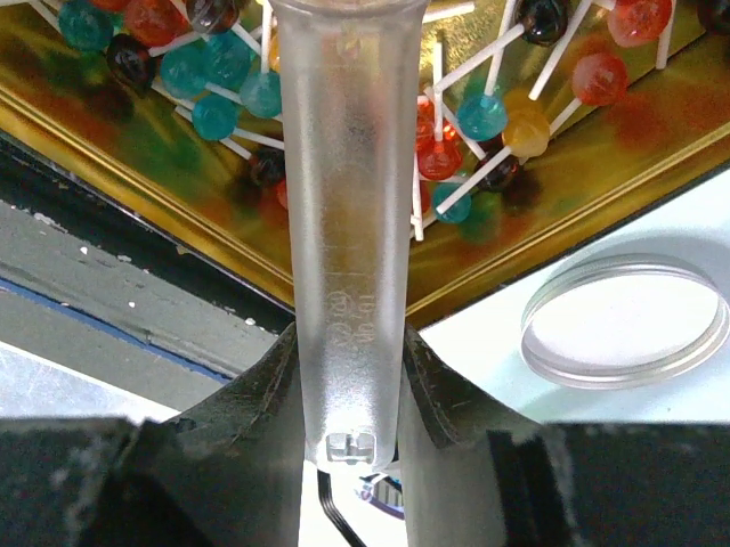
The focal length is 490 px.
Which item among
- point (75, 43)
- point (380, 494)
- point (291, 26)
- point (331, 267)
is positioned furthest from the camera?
point (380, 494)

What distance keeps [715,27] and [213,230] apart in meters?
0.145

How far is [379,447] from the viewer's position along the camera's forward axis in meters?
0.127

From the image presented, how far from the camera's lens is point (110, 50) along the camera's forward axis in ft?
0.464

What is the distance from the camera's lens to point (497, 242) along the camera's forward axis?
159 mm

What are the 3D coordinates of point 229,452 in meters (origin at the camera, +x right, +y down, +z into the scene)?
(-0.016, 0.021, 0.057)

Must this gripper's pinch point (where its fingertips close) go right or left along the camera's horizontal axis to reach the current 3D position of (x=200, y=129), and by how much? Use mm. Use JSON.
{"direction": "left", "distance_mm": 48}

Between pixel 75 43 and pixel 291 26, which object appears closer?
pixel 291 26

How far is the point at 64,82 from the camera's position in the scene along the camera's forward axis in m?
0.139

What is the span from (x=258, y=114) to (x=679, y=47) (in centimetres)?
12.1

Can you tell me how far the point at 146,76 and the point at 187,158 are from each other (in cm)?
2.8

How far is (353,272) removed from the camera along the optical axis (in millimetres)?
99

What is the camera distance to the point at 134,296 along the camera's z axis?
0.244m

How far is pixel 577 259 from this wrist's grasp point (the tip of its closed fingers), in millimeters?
109

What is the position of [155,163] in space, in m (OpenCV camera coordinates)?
(-0.065, -0.034, 0.150)

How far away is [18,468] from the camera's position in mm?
33

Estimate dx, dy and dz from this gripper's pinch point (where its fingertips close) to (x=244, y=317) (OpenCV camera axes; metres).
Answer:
(-0.057, 0.004, 0.100)

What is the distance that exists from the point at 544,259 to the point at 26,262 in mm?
234

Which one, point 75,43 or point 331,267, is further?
point 75,43

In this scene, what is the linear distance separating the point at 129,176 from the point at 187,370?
17.2cm

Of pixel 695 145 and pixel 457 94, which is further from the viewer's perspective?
pixel 457 94

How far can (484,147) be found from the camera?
6.24 inches

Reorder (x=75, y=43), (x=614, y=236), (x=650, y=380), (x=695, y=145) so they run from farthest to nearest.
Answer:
(x=650, y=380)
(x=614, y=236)
(x=75, y=43)
(x=695, y=145)

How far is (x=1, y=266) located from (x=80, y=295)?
0.038 metres

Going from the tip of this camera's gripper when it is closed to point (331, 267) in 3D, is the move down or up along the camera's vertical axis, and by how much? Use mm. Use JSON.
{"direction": "up", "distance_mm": 19}

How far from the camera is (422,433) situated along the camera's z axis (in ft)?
0.266

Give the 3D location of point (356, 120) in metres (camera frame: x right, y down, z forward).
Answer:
(-0.002, -0.026, 0.085)
